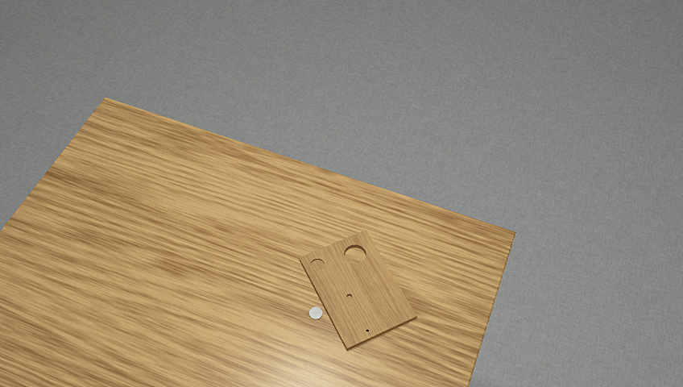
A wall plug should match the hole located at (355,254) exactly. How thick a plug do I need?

32 millimetres

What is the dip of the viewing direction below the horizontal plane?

55°

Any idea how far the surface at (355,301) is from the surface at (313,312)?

60 millimetres

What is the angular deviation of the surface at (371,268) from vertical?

90°

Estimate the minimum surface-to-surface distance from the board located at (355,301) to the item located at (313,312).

5 millimetres

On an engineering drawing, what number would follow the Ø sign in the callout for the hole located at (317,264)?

20 millimetres

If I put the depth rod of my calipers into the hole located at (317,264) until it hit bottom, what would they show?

3 millimetres

